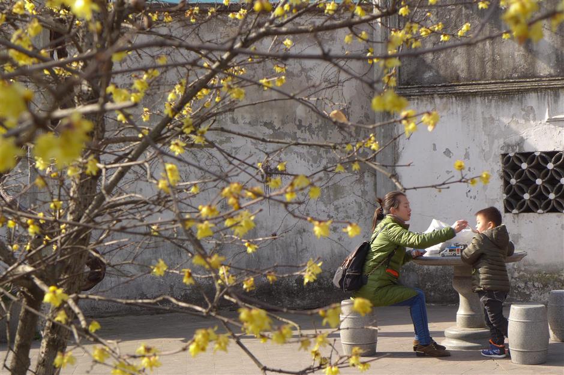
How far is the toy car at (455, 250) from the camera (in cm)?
735.2
